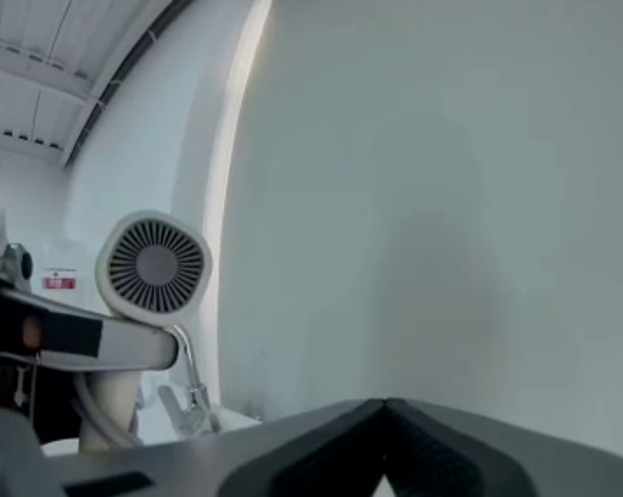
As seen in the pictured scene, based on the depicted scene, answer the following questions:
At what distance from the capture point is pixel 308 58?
75.6 centimetres

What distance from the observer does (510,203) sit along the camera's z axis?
1.252ft

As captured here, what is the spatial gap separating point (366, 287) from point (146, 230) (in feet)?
1.456

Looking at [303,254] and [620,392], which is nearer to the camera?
[620,392]

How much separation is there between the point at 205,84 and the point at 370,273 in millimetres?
837

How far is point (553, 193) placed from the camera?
0.335m

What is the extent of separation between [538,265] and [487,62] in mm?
466

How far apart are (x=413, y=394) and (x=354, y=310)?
0.209 m

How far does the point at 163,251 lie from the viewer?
5.81 inches

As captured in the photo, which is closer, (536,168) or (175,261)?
(175,261)

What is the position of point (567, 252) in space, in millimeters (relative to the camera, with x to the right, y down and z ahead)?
(426, 2, 310)

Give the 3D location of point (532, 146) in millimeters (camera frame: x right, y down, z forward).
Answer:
(399, -205, 364)

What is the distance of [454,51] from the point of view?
482 mm

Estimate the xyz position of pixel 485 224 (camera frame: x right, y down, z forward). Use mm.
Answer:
(308, -47, 404)

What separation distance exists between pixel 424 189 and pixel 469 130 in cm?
15.8

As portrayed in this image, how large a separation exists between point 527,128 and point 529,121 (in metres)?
0.018

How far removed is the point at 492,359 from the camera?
36.4 centimetres

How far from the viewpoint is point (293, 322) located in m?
0.630

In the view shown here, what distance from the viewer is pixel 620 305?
0.240m

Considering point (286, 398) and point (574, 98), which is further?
point (286, 398)

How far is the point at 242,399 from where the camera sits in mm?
714

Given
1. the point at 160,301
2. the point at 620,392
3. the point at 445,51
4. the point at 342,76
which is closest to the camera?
the point at 160,301

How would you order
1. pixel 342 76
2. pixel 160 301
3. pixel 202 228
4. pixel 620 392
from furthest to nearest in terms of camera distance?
1. pixel 202 228
2. pixel 342 76
3. pixel 620 392
4. pixel 160 301
